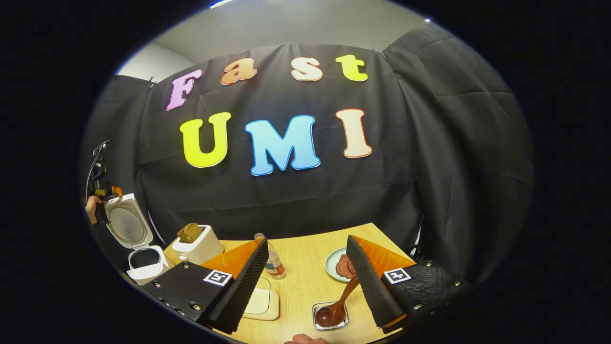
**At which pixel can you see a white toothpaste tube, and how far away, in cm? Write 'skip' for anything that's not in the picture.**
skip

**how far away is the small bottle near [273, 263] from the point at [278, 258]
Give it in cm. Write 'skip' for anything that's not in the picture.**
2.5 cm

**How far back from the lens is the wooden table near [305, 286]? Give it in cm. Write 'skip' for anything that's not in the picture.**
36.5 cm

